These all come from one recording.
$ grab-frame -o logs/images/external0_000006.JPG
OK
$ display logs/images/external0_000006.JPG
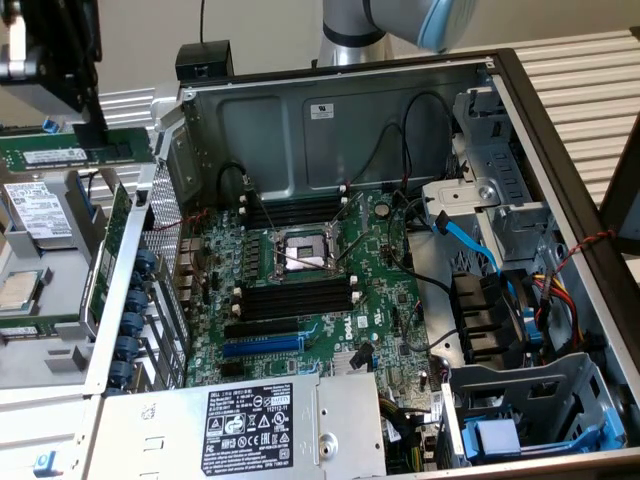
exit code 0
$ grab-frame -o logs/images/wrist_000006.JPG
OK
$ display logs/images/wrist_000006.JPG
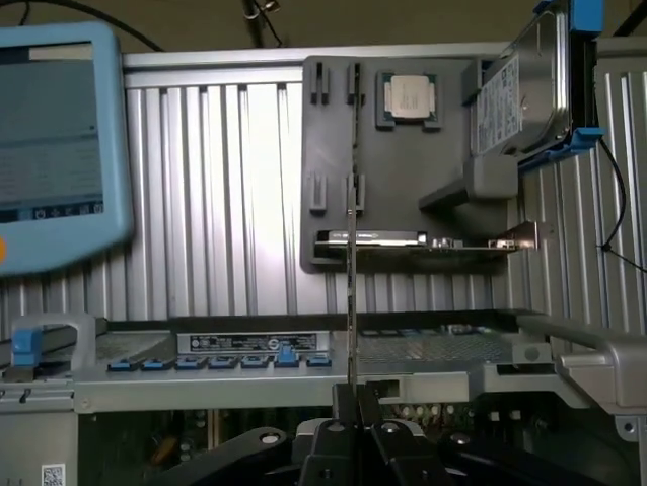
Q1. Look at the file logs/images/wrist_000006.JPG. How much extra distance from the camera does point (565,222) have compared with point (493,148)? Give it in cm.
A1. 6.8

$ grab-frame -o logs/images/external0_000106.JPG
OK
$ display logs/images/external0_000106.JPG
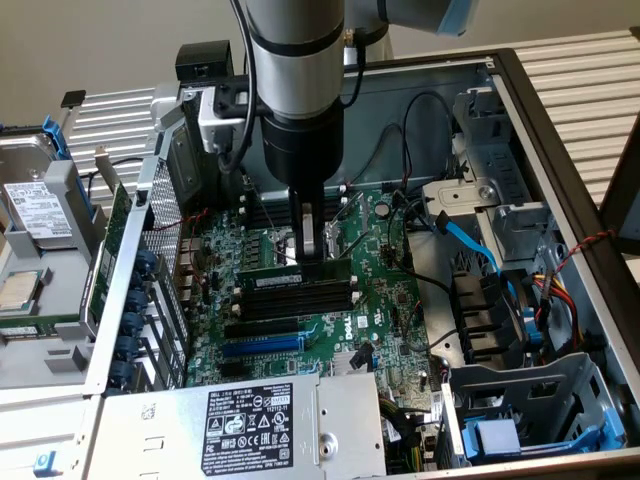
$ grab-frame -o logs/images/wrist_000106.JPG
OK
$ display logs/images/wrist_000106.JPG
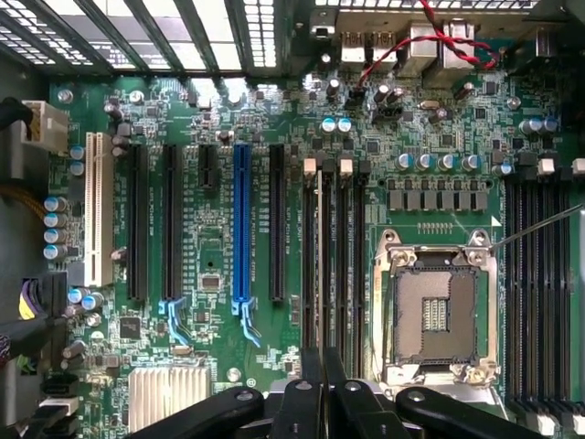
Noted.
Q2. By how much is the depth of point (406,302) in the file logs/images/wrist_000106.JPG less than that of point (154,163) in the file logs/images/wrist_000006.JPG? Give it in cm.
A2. 18.2

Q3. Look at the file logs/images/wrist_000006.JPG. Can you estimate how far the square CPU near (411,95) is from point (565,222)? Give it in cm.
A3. 20.6

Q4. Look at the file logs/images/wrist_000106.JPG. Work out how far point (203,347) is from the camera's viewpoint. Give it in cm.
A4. 21.4

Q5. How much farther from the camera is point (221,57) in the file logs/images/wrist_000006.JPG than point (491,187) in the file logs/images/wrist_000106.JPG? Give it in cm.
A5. 18.6

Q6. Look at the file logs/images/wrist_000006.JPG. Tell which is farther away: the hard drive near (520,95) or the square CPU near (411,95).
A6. square CPU

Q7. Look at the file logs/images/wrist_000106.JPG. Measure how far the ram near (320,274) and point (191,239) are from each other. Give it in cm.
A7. 8.0

